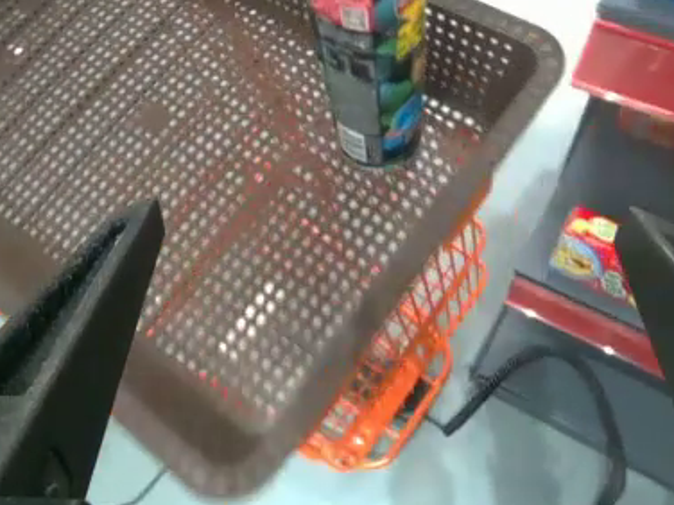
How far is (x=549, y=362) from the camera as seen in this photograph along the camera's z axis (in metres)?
0.888

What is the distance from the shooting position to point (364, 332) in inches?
11.83

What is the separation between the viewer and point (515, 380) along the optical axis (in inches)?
34.97

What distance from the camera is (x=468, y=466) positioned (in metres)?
0.907

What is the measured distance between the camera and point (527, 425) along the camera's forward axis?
91.2 cm
